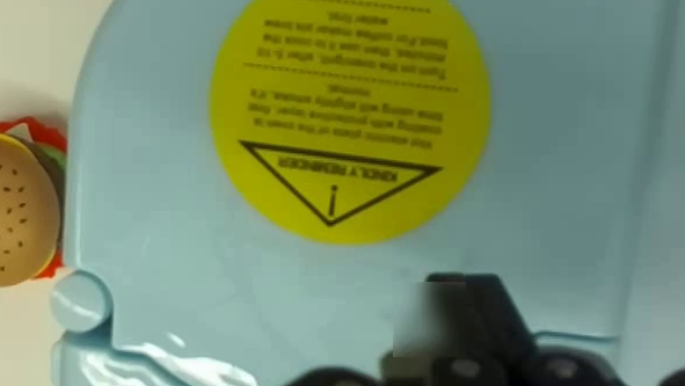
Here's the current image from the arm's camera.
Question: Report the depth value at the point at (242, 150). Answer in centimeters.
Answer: 20.2 centimeters

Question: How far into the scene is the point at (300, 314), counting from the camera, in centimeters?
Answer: 20.6 centimeters

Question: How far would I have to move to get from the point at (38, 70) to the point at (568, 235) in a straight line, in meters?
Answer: 0.307 meters

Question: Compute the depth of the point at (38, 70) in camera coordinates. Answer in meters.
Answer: 0.418 meters

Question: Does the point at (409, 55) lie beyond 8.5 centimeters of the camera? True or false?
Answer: true

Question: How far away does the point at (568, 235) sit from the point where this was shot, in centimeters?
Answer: 19.9 centimeters

